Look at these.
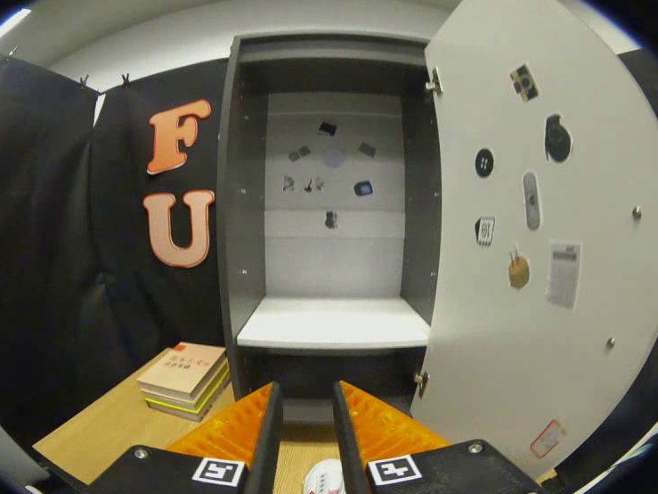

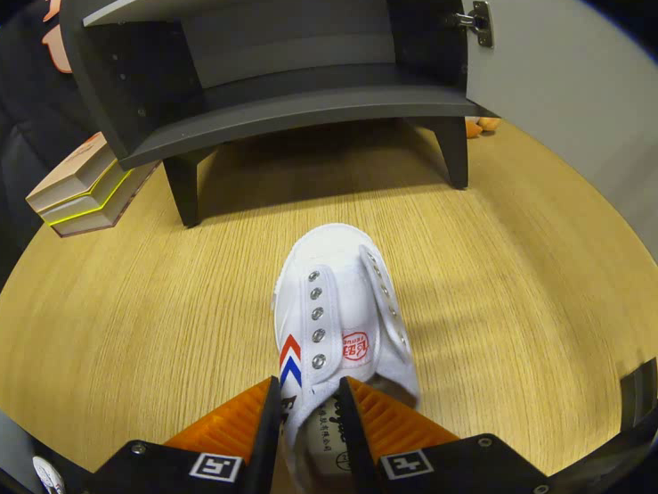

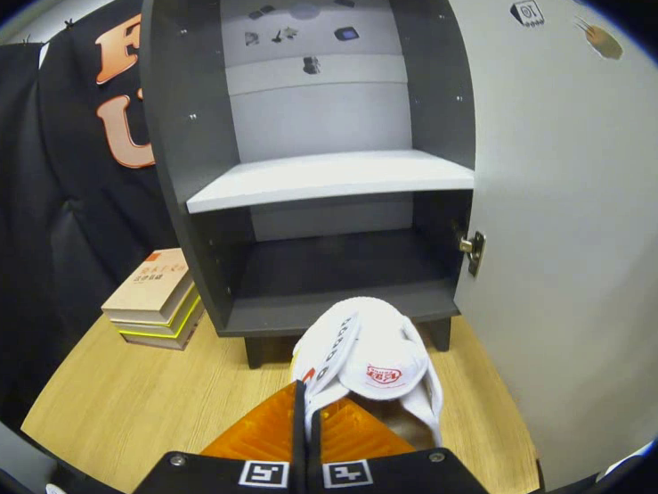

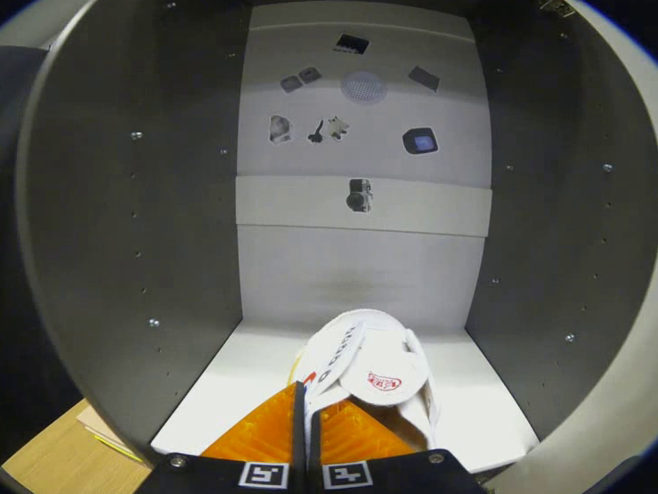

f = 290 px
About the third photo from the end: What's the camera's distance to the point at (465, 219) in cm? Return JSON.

{"result_cm": 25.1}

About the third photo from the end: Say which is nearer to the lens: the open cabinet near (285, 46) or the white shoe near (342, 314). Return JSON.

{"result": "white shoe"}

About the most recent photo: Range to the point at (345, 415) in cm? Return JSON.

{"result_cm": 10.3}

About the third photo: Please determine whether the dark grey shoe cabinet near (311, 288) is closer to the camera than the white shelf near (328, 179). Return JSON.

{"result": false}

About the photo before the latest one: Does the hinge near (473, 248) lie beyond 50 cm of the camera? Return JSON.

{"result": false}

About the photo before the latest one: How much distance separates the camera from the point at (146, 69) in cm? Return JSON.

{"result_cm": 19.6}

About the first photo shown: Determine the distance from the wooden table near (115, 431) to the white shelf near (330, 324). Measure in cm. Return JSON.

{"result_cm": 59.6}

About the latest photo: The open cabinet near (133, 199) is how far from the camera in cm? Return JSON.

{"result_cm": 17.0}

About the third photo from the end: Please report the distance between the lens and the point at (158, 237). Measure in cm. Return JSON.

{"result_cm": 29.7}

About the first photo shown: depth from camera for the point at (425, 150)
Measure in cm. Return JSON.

{"result_cm": 53.9}

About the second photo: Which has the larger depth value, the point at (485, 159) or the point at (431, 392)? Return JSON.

{"result": "point at (485, 159)"}

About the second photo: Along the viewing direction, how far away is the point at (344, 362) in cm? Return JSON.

{"result_cm": 13.5}

